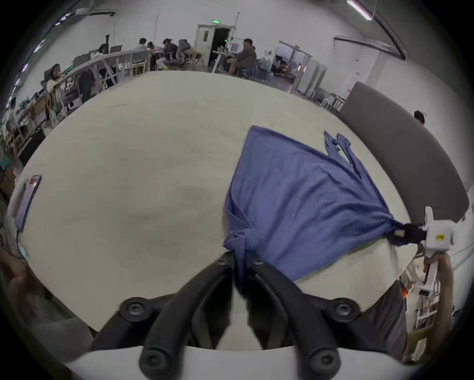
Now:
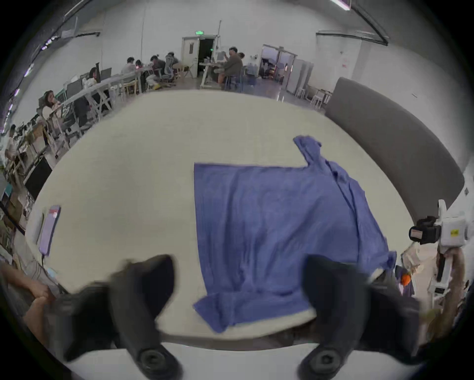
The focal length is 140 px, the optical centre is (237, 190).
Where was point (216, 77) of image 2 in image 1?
[227, 67]
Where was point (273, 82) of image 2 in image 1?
[284, 80]
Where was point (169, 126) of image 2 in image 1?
[176, 99]
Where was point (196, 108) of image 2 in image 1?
[207, 87]
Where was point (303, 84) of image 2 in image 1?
[314, 86]
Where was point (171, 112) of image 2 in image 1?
[179, 88]
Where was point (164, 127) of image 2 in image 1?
[170, 99]
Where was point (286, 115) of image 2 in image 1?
[301, 109]
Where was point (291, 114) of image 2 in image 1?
[306, 109]
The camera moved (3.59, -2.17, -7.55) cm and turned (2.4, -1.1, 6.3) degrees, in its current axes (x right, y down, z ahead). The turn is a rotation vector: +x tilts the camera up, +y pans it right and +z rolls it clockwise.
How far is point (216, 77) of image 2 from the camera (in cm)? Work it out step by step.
Match in image 1: (227, 67)
Lens distortion: too large to triangulate
Depth by eye ≈ 329.1 cm
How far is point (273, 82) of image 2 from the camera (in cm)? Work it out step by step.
Match in image 1: (284, 80)
Lens distortion: too large to triangulate
Depth by eye ≈ 603.5 cm
